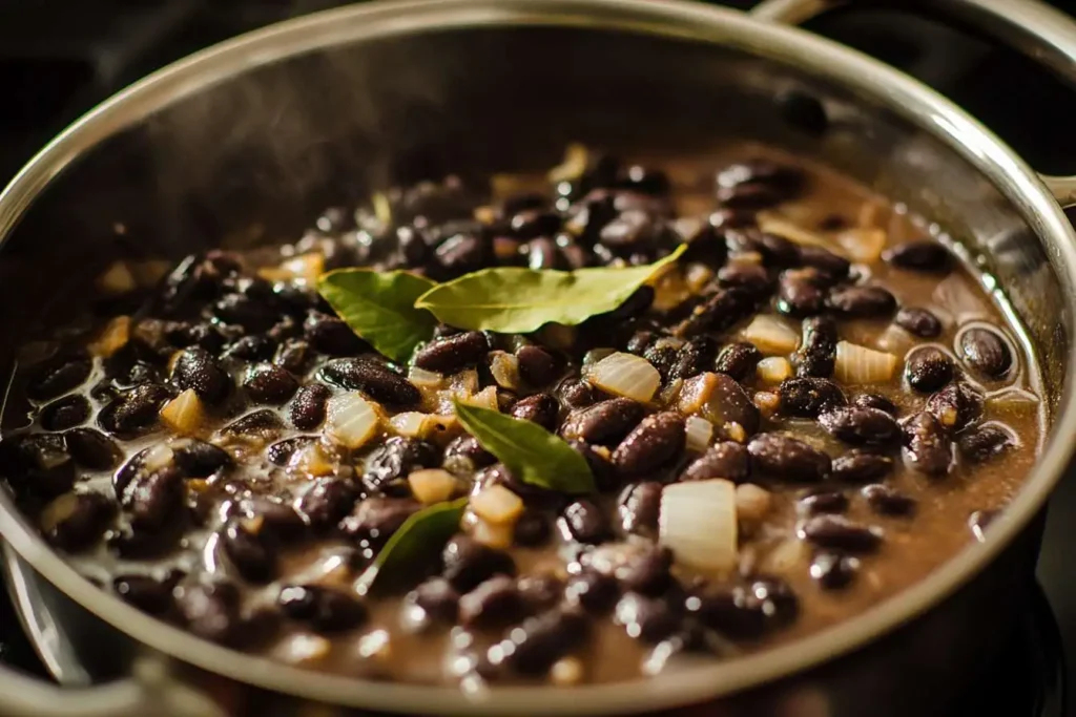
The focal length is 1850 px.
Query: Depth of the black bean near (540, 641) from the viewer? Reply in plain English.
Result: Looking through the camera, the black bean near (540, 641) is about 29.5 centimeters away.
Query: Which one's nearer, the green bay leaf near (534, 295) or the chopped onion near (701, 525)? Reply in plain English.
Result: Of the green bay leaf near (534, 295) and the chopped onion near (701, 525), nearest the camera position is the chopped onion.
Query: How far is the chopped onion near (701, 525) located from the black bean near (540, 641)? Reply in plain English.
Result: The chopped onion near (701, 525) and the black bean near (540, 641) are 3.8 centimeters apart.
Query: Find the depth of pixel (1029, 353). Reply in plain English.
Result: The distance between the lens and pixel (1029, 353) is 36.5 centimeters.
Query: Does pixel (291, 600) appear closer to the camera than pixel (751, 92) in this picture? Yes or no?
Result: yes
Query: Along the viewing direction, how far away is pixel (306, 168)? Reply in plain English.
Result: The camera is separated from pixel (306, 168) by 42.1 centimeters.
